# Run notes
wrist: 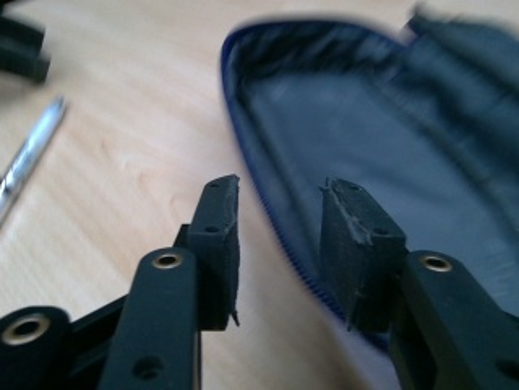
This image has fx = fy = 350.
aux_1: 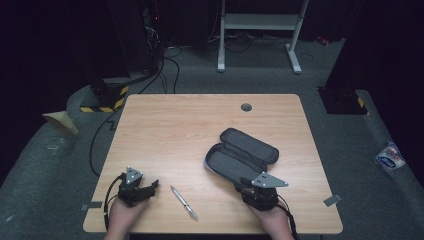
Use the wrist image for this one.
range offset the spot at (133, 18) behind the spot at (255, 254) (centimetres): 20
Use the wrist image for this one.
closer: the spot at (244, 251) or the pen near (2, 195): spot at (244, 251)
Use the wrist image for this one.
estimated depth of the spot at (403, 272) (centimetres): 7
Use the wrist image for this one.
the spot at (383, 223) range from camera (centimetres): 8
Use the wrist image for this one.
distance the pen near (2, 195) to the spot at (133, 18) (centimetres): 25
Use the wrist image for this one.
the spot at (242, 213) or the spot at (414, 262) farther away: spot at (242, 213)
